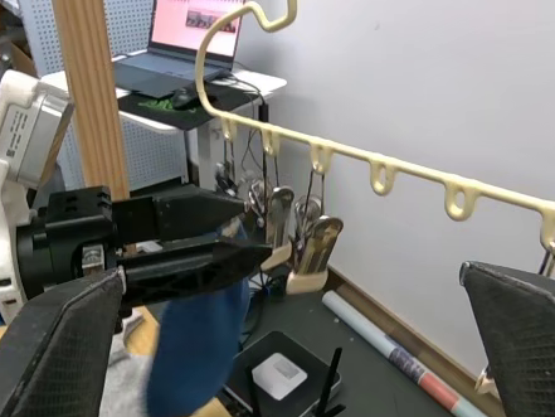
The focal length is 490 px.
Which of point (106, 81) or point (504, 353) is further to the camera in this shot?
point (106, 81)

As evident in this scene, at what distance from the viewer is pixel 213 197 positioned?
0.25m

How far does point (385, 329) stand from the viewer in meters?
1.29

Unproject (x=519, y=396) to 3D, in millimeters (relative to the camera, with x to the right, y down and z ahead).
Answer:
(42, 32, 85)

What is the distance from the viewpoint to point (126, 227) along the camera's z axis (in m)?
0.24

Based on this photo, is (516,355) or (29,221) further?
(29,221)

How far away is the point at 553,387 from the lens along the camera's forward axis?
0.247 feet

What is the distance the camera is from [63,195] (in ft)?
0.74

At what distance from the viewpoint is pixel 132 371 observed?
393mm

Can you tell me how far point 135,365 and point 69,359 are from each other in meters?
0.35

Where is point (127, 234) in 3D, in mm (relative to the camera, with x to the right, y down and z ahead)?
(-73, 13, 238)

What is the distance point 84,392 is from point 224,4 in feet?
4.25

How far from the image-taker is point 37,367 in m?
0.06

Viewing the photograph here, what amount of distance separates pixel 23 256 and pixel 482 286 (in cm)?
17.4

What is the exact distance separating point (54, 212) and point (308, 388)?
1033mm

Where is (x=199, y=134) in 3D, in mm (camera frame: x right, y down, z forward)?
(-174, -164, 1098)

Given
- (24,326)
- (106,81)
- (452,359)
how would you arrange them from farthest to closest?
(452,359)
(106,81)
(24,326)

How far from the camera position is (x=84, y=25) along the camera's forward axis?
459 mm

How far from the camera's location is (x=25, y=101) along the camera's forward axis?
181 millimetres

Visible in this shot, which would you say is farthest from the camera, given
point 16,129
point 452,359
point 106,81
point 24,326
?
point 452,359

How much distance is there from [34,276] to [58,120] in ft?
0.21

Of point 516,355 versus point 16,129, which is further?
point 16,129
